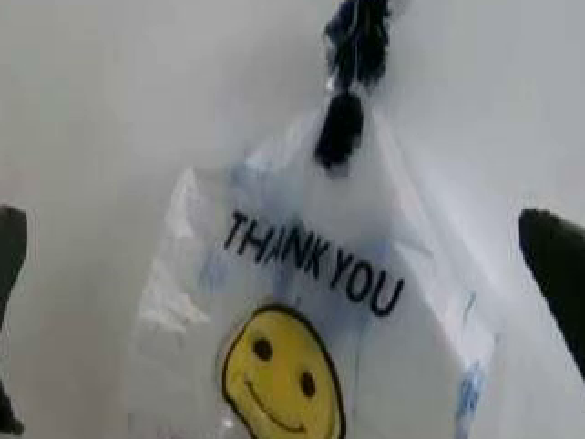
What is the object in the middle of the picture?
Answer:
It is a plastic bag with printing on it.
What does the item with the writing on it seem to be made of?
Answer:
It seems to be made of thin, translucent plastic.
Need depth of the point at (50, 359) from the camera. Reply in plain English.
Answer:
The distance between the camera and the point at (50, 359) comes out to 64.8cm.
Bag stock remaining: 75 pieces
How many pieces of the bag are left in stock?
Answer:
75 pieces
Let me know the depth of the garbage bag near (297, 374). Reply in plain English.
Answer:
The camera sees the garbage bag near (297, 374) at a depth of 45.4cm.
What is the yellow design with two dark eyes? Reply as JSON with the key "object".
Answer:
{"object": "smiley face"}
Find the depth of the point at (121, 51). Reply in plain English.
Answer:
Along the camera's viewing axis, the point at (121, 51) is 60.4cm out.
